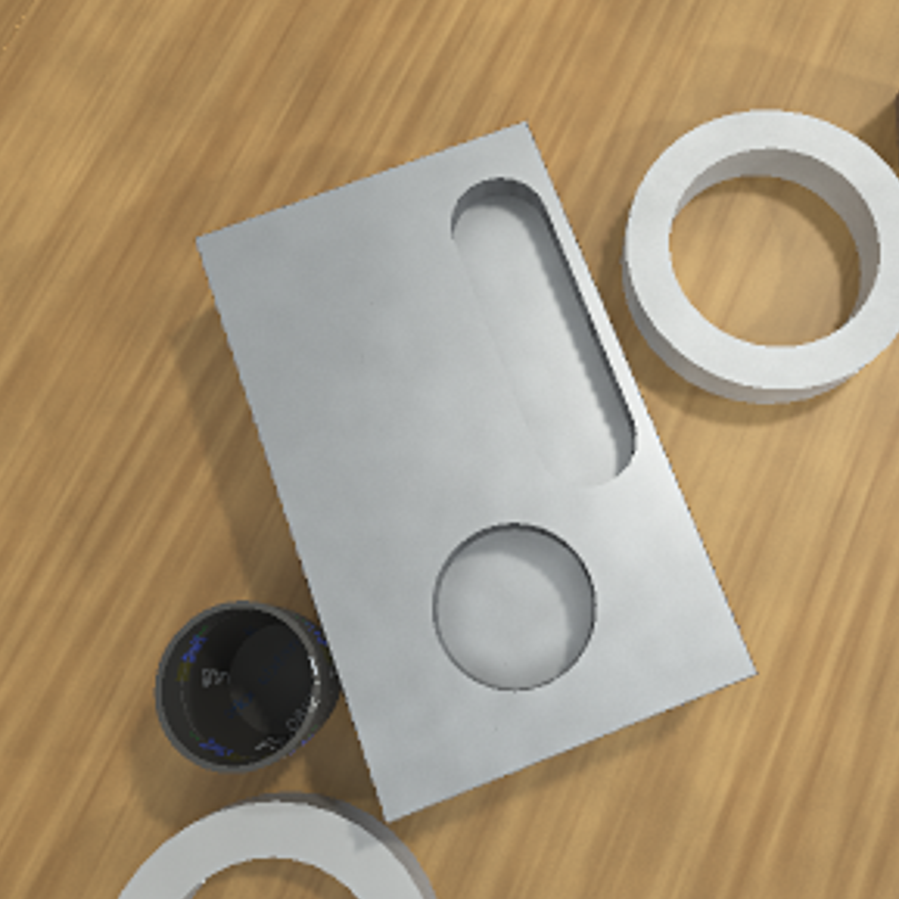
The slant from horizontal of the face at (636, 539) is 0 deg.
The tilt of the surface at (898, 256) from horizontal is 0 deg.
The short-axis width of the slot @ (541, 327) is 3cm.
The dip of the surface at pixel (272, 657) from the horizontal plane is 0 deg.
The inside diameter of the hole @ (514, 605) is 5cm.
